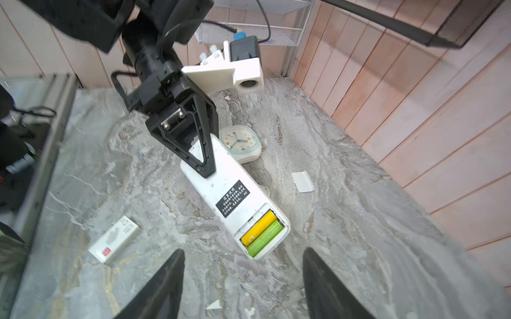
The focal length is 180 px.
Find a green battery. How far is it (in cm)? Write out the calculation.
Pixel: (275, 227)
Edges: (249, 253), (279, 223)
Size in pixels = sqrt((279 - 249)**2 + (253 - 223)**2) = 42 px
Actual size ~ 4.2 cm
Depth = focal length * actual size / size in pixels = 180 * 4.2 / 42 = 18.0 cm
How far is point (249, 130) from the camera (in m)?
0.430
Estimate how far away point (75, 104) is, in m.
0.447
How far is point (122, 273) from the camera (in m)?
0.248
